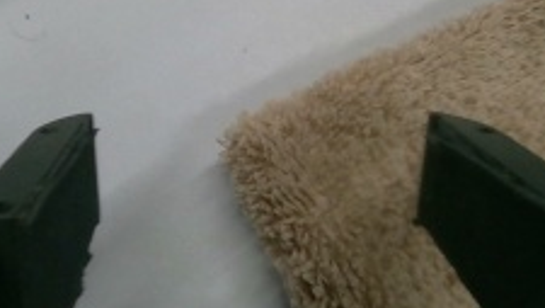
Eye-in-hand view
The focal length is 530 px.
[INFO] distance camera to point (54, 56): 13cm
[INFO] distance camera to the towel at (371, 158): 13cm
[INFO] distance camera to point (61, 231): 8cm
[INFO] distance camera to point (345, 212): 12cm
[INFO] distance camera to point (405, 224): 12cm
